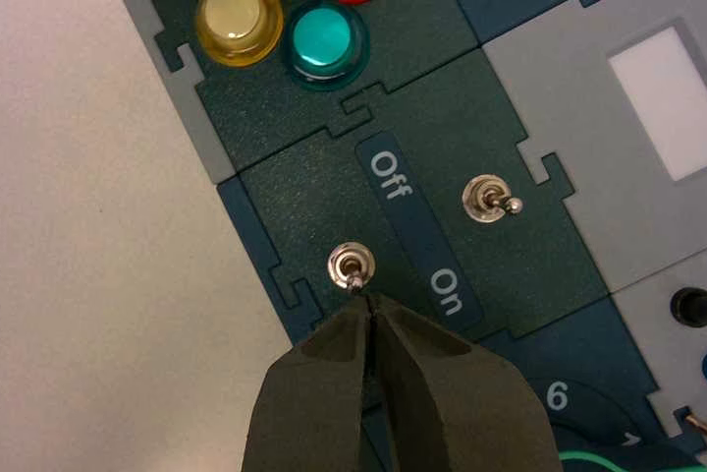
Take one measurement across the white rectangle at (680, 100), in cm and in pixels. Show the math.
Physical size ≈ 2.4 cm
Edge pixels: (641, 122), (706, 87)
Apparent size = √((706 − 641)² + (122 − 87)²) = 74 px
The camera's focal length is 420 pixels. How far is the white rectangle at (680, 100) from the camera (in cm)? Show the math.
Distance from the camera = focal length × physical size ÷ apparent size = 420 × 2.4 ÷ 74 = 13.6 cm
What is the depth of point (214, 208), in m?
0.159
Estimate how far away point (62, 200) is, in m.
0.165
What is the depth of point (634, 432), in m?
0.146
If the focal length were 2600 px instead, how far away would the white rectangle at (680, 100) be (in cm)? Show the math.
Distance from the camera = focal length × physical size ÷ apparent size = 2600 × 2.4 ÷ 74 = 84.3 cm
